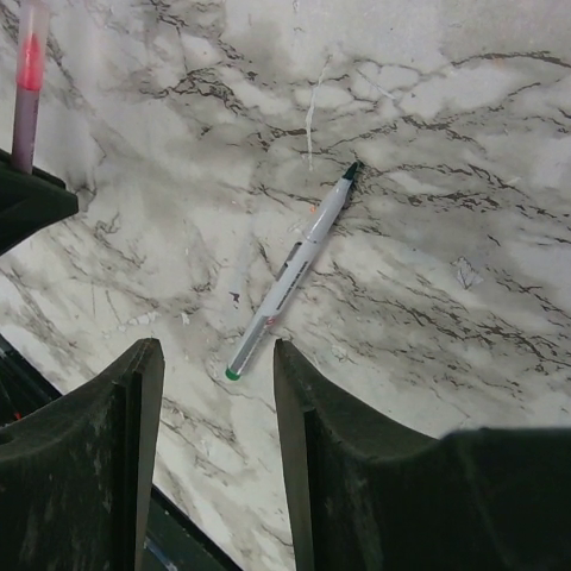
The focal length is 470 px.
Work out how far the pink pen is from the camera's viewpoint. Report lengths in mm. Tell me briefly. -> Relative to the camera, the pink pen sits at a depth of 218 mm.
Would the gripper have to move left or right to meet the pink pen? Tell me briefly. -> Aligning the TCP with the pink pen requires a shift to the left.
